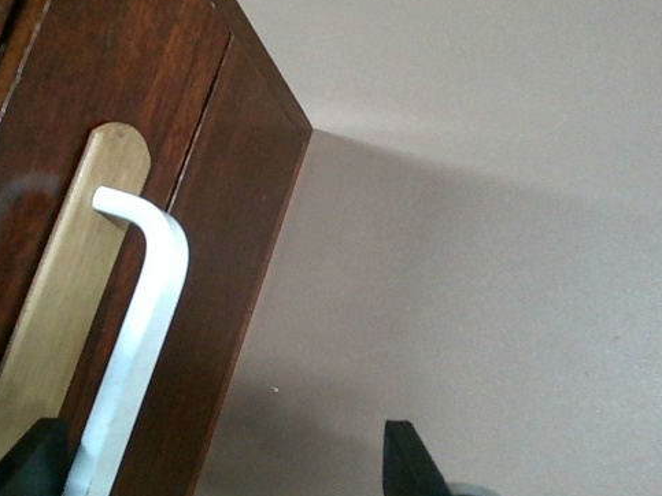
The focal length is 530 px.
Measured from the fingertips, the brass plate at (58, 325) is 6 cm away.
